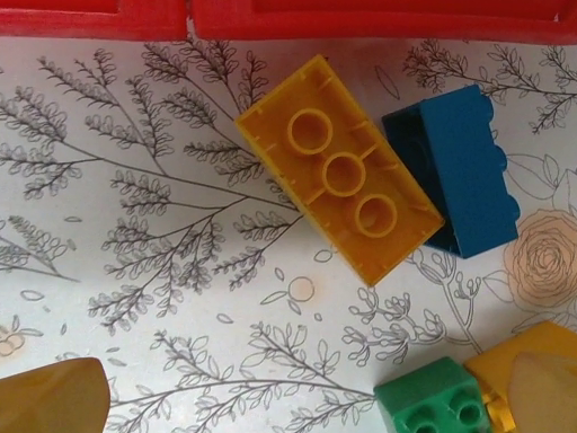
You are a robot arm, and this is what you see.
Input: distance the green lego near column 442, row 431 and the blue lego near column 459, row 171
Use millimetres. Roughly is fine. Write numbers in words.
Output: eighty-six millimetres
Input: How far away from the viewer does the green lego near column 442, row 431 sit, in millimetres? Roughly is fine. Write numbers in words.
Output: one hundred forty-four millimetres
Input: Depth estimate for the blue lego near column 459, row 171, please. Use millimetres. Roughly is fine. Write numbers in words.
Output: one hundred twenty-four millimetres
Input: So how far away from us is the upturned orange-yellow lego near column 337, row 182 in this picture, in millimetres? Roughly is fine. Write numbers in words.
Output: one hundred thirty-two millimetres
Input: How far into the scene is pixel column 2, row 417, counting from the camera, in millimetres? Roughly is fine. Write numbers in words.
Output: sixty-nine millimetres
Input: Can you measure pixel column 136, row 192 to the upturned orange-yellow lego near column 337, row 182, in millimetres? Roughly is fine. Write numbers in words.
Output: sixty-five millimetres
